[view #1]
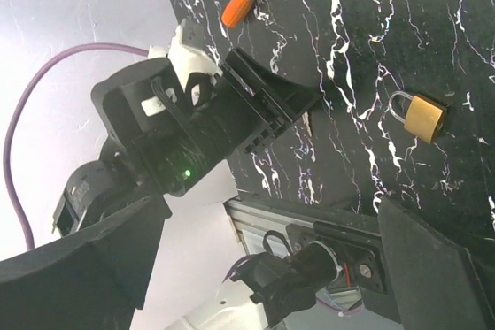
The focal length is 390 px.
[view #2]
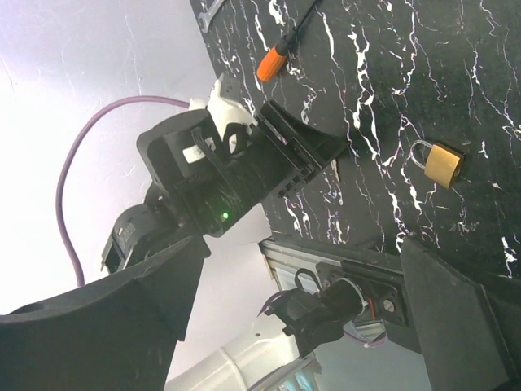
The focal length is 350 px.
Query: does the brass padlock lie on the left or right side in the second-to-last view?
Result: right
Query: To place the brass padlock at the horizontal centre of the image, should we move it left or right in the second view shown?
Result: left
